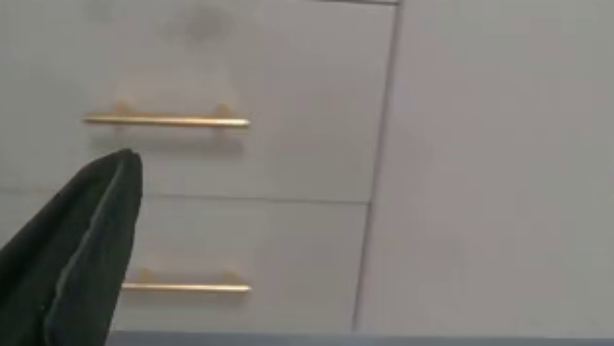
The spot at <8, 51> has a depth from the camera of 60 cm.
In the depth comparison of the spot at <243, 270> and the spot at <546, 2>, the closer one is the spot at <546, 2>.
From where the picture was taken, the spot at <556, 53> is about 61 cm away.
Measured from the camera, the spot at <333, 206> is 72 cm away.
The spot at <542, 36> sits 59 cm from the camera.
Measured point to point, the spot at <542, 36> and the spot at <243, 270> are 44 cm apart.
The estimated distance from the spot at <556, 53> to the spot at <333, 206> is 29 cm.
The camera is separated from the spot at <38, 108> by 64 cm.
